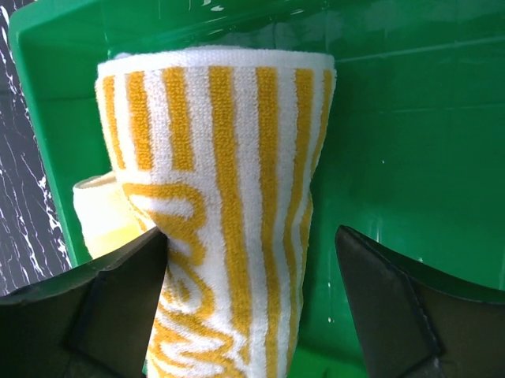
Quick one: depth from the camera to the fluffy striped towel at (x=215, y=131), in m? 0.106
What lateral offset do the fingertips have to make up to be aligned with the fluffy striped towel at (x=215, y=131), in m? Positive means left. +0.012
